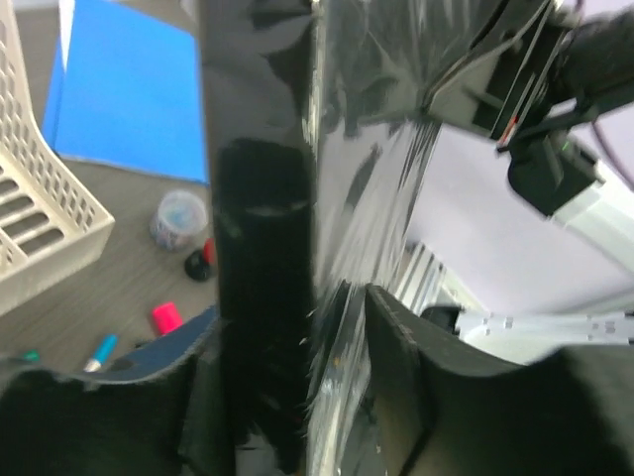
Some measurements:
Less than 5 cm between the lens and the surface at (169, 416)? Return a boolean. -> false
